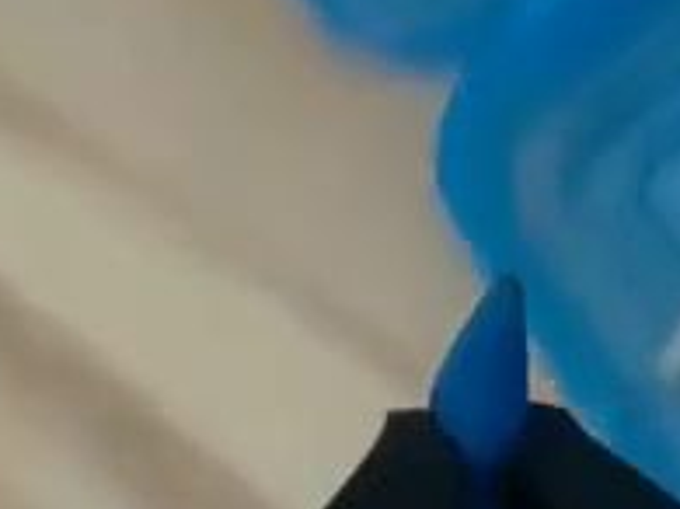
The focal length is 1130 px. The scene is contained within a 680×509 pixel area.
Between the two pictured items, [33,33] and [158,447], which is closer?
[158,447]

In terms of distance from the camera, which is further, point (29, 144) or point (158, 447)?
point (29, 144)

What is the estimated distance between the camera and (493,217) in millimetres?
209

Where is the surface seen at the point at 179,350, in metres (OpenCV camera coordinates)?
(-0.038, 0.023, 0.268)

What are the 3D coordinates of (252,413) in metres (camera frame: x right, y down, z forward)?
(-0.020, 0.036, 0.257)

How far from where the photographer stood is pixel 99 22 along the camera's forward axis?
292mm

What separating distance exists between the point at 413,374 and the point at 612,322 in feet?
0.145

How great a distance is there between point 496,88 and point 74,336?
0.135 meters

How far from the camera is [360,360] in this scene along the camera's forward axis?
0.246 metres

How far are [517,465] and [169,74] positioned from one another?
0.674 ft

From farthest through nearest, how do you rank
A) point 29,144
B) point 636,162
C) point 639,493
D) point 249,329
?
point 29,144
point 249,329
point 636,162
point 639,493

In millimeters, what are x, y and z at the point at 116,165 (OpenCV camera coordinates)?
(-56, -22, 284)

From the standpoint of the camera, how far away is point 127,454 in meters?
0.272

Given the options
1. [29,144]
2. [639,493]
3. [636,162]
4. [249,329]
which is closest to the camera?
[639,493]

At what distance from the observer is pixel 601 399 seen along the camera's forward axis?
0.216 meters

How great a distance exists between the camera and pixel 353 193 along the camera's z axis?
25.2 cm

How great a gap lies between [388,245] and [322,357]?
2.9 centimetres

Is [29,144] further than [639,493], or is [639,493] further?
[29,144]

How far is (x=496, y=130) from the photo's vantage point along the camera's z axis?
0.676 ft

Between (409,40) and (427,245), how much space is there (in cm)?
4.6

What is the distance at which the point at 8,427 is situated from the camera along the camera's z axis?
0.290m

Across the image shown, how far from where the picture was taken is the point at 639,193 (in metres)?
0.220

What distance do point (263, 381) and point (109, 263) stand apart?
0.176 ft
